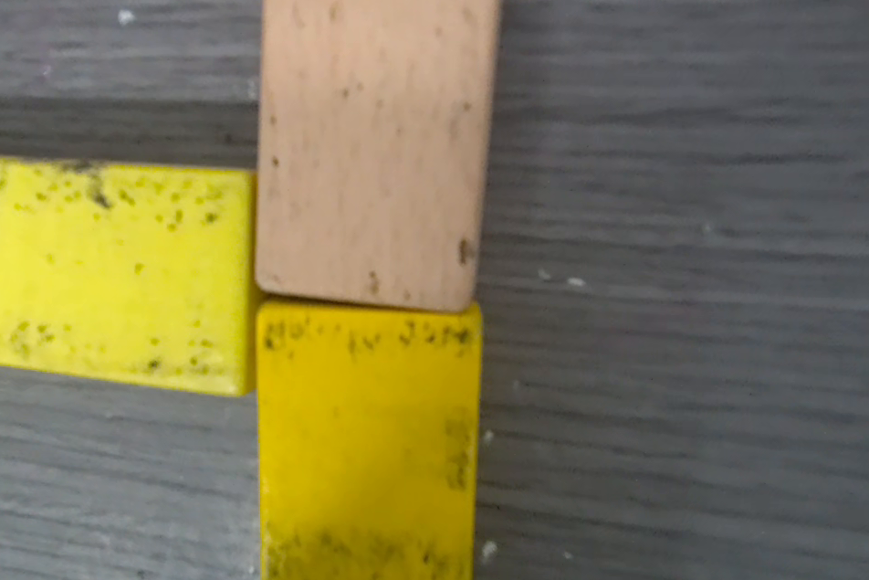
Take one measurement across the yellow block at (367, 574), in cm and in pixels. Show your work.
True span: about 2.8 cm
Opposite edges: (263, 572), (470, 577)
Apparent span = sqrt((470 - 263)^2 + (577 - 572)^2) = 207 px
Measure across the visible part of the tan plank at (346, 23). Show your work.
True span: about 2.9 cm
Opposite edges: (263, 20), (497, 30)
Apparent span = sqrt((497 - 263)^2 + (30 - 20)^2) = 234 px
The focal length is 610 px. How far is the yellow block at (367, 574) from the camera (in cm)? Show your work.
Depth = focal length * true span / apparent span = 610 * 2.8 / 207 = 8.3 cm
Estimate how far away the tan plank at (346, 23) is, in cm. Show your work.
Depth = focal length * true span / apparent span = 610 * 2.9 / 234 = 7.6 cm
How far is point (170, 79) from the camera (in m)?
0.095
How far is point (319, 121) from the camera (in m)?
0.078
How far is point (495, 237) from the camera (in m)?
0.088
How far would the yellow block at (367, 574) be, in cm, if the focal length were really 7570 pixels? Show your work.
Depth = focal length * true span / apparent span = 7570 * 2.8 / 207 = 102.4 cm
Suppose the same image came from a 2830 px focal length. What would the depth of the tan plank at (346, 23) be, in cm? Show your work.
Depth = focal length * true span / apparent span = 2830 * 2.9 / 234 = 35.1 cm
